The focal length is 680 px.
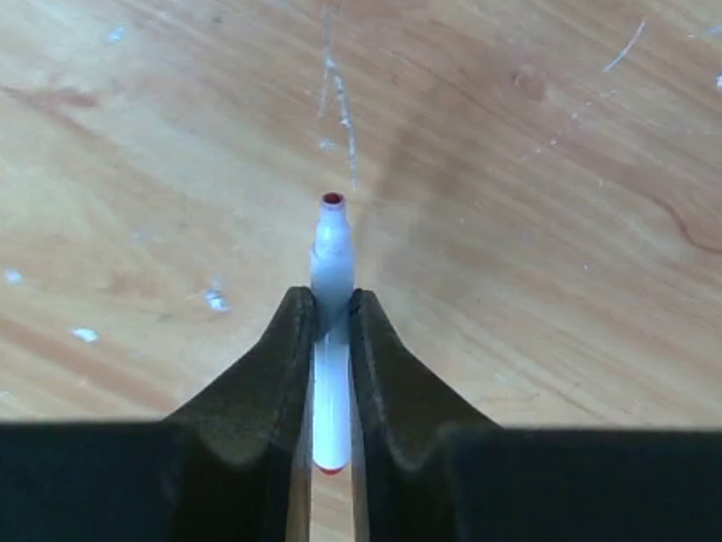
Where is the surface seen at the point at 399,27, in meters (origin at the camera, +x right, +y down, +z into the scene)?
(0.009, -0.054, 0.147)

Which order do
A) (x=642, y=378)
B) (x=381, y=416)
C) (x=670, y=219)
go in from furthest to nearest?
(x=642, y=378), (x=670, y=219), (x=381, y=416)

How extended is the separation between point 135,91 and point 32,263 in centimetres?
6.2

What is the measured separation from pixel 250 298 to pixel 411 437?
11.8cm

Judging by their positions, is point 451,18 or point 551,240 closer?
point 451,18

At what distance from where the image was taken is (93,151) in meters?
0.167

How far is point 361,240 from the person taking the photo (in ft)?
0.578

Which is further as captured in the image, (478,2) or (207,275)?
(207,275)

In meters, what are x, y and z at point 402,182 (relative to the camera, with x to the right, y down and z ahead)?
(0.010, -0.022, 0.167)

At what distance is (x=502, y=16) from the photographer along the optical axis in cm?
14.4

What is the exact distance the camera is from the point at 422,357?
196mm

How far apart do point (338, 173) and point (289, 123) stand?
1.7 cm

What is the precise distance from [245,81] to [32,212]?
71 millimetres

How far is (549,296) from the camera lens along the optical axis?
0.183m

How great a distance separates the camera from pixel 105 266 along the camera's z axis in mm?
185

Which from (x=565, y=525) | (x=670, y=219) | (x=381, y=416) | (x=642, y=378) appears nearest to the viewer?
(x=565, y=525)

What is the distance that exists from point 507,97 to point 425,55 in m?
0.021

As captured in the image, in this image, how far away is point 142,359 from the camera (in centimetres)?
20.2

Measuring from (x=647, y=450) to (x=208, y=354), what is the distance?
0.176 meters

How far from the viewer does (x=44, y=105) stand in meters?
0.161

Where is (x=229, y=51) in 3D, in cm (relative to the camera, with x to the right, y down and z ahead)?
(-3.0, -5.0, 15.1)

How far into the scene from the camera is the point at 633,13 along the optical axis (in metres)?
0.143

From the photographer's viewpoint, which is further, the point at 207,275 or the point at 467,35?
the point at 207,275
